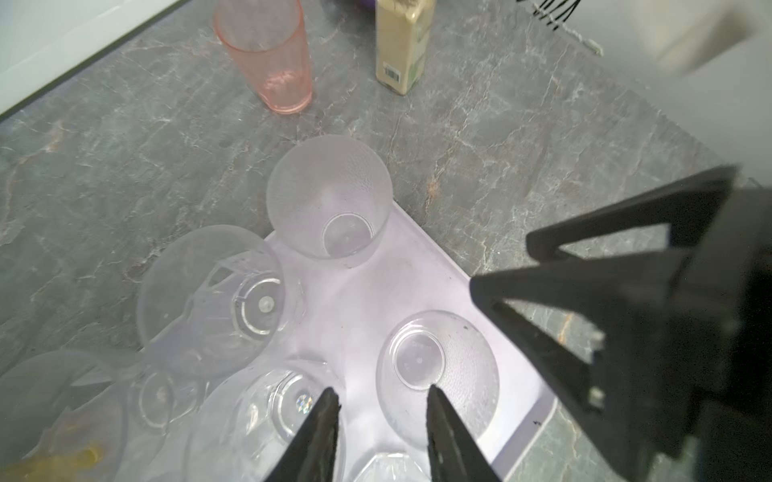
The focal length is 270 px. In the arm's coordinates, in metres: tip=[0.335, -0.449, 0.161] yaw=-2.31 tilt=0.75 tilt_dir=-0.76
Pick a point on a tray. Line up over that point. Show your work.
Tray: at (360, 300)
Spot straight below the gripper: (377, 358)
Gap right in the picture ≈ -0.015 m
Gap up in the picture ≈ 0.047 m
Picture right, in the arm's axes = (cos(yaw), sin(yaw)) = (cos(-2.31), sin(-2.31)) = (-0.674, -0.739)
Picture up, in the arm's axes = (-sin(yaw), cos(yaw)) = (0.739, -0.674)
Move = gap right · picture right + gap up · picture up = -0.015 · (-0.674, -0.739) + 0.047 · (0.739, -0.674) = (0.045, -0.021) m
Goal = tip + move = (0.335, -0.449) + (0.045, -0.021) = (0.380, -0.470) m
Distance to move = √(0.045² + (-0.021)²) = 0.050 m
Lined up before the move (within 0.02 m)? 0.050 ≥ 0.02, so no
